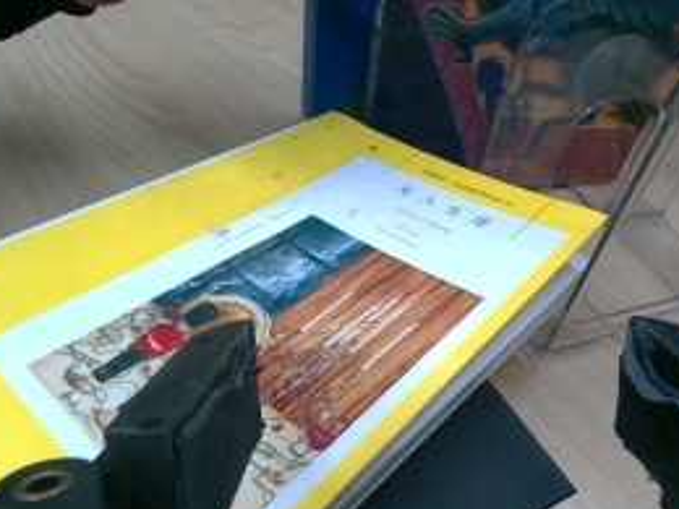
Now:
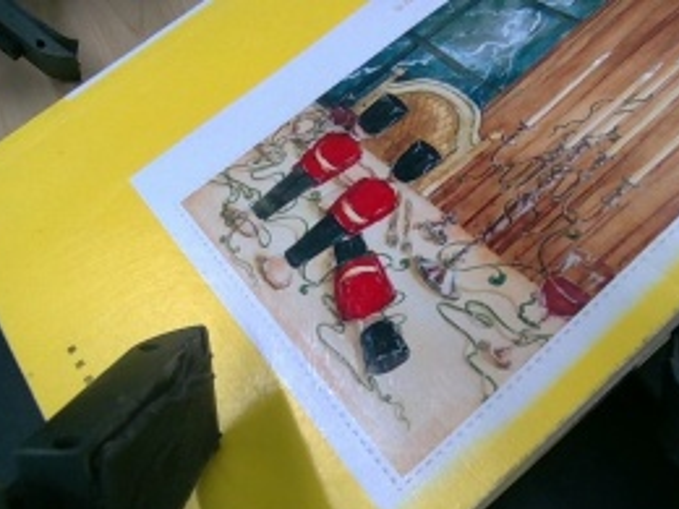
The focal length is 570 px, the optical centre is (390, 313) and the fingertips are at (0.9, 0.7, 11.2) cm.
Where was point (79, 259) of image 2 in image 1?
out of view
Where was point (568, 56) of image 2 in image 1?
[328, 290]
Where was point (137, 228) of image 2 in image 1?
out of view
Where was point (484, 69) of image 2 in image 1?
[275, 292]
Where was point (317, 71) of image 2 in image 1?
[153, 280]
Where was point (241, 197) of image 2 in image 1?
[83, 364]
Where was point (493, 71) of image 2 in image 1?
[280, 294]
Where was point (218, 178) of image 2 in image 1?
[62, 349]
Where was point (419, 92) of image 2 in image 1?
[229, 302]
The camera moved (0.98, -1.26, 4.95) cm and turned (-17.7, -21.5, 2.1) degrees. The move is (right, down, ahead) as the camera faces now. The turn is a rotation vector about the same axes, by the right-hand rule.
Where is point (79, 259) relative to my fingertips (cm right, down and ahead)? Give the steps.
Match in image 1: out of view, so can't triangulate
Depth by eye ~ 12.4 cm
Right of the camera = (x - centre x) * depth / focal length = (79 - 390) * 12.4 / 570 = -6.8 cm
Down from the camera = (y - centre y) * depth / focal length = (259 - 313) * 12.4 / 570 = -1.2 cm
From the fingertips = (right, down, depth) - fingertips = (-6.8, -1.2, 12.4) - (0.9, 0.7, 11.2) = (-7.7, -1.9, 1.2) cm
Would the fingertips close on that exact spot? no
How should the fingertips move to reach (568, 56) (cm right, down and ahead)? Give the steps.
Match in image 1: (328, 290)
Lens distortion: too large to triangulate
Depth by eye ~ 11.8 cm
Right of the camera = (x - centre x) * depth / focal length = (568 - 390) * 11.8 / 570 = 3.7 cm
Down from the camera = (y - centre y) * depth / focal length = (56 - 313) * 11.8 / 570 = -5.3 cm
From the fingertips = (right, down, depth) - fingertips = (3.7, -5.3, 11.8) - (0.9, 0.7, 11.2) = (2.8, -6.0, 0.6) cm
Would the fingertips close on that exact spot? no
